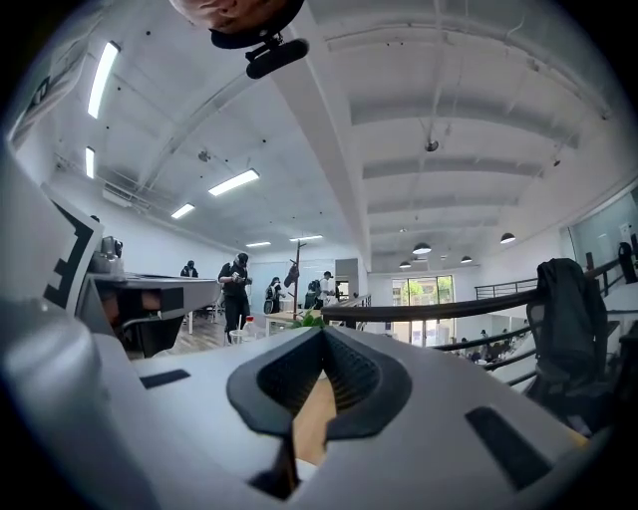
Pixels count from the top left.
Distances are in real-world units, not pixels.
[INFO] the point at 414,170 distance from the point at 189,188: 19.7 ft.
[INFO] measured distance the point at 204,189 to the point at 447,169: 21.1 ft.
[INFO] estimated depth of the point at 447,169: 8.9 ft.
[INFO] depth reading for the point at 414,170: 9.7 ft.
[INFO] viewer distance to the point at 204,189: 11.6 ft.
